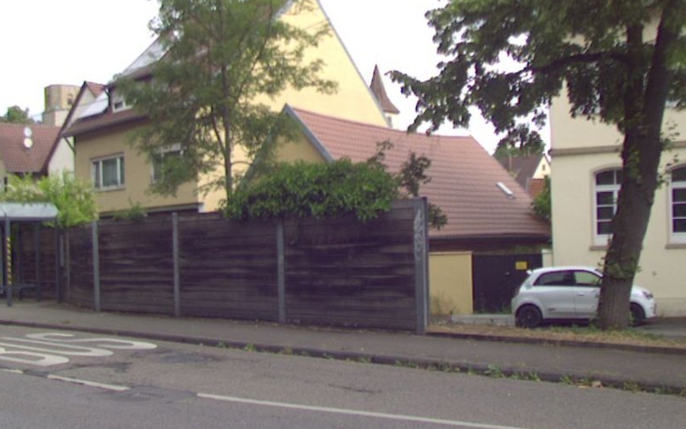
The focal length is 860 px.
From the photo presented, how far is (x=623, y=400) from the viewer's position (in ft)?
28.3

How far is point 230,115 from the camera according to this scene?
1585 centimetres

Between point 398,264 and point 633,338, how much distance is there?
141 inches

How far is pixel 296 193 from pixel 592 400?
716 centimetres

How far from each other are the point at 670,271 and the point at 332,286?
13.5 meters

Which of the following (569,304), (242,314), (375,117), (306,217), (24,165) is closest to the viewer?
(306,217)

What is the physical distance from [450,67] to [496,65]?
3.99 ft

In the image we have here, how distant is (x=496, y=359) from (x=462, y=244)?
19133 mm

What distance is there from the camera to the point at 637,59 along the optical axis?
14.9 meters

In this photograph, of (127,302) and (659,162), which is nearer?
(659,162)

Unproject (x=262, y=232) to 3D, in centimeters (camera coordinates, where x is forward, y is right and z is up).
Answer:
(1570, -149, -31)

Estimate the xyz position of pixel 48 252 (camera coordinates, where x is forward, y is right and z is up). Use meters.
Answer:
(24.27, -8.52, -1.05)

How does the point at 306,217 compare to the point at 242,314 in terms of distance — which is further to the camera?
the point at 242,314

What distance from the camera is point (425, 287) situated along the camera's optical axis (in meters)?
13.3

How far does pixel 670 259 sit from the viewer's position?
965 inches

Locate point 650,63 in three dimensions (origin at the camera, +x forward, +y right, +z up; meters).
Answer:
(14.89, 5.05, 2.41)

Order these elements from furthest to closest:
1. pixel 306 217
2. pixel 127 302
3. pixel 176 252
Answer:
pixel 127 302, pixel 176 252, pixel 306 217

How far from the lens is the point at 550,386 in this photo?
9472 mm

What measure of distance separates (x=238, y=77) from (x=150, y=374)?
24.3 feet

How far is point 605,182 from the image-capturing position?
28.2 m

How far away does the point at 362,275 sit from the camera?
46.4ft

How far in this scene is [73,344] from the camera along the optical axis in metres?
14.5

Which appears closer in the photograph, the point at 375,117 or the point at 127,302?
the point at 127,302
